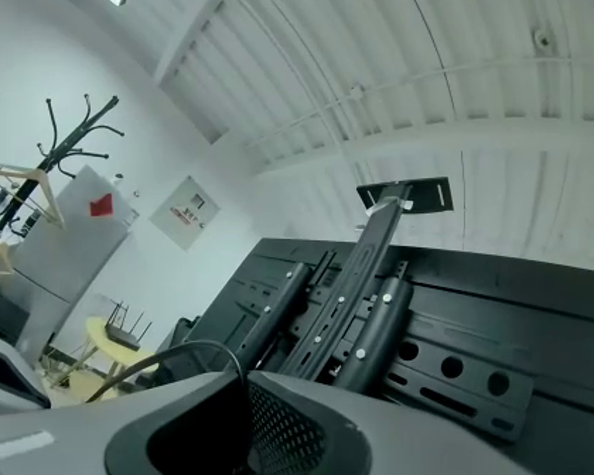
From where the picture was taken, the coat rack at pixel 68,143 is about 0.55 metres away.
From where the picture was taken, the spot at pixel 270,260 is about 0.82 metres away.
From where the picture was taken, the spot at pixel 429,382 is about 0.24 metres away.
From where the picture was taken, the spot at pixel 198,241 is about 2.00 metres away.
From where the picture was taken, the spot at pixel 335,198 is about 2.43 metres away.
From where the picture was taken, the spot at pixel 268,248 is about 0.92 metres away.
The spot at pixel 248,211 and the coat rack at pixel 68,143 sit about 1.97 metres from each other.
